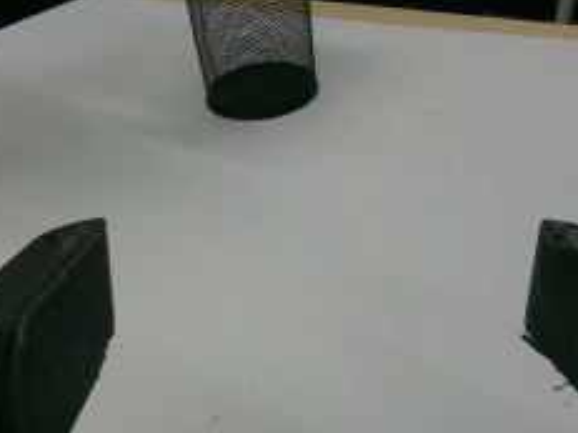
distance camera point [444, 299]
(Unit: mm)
230 millimetres

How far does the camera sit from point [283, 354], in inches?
8.5 inches

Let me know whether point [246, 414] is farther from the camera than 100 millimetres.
Yes

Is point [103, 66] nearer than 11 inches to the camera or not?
No

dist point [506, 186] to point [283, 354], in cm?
15.1 centimetres

